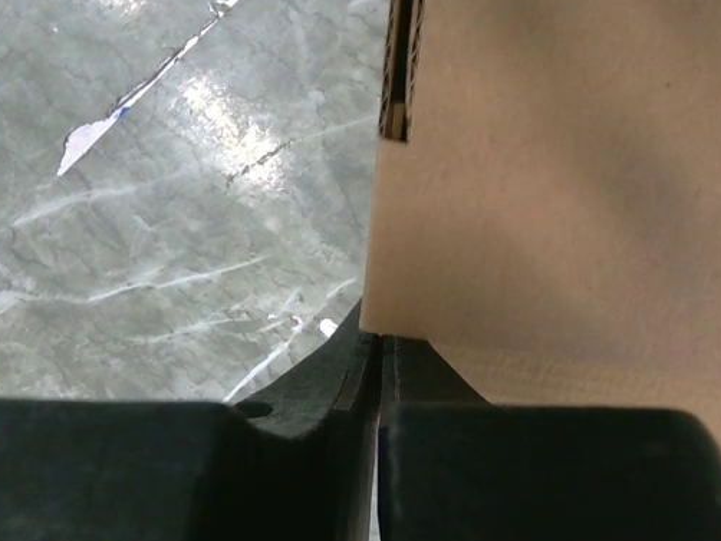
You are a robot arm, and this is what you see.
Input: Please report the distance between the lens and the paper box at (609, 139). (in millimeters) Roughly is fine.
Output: The depth of the paper box at (609, 139) is 89 mm.
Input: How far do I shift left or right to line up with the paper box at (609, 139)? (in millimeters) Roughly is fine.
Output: Taken left-right from the claw, the paper box at (609, 139) is located 38 mm right.
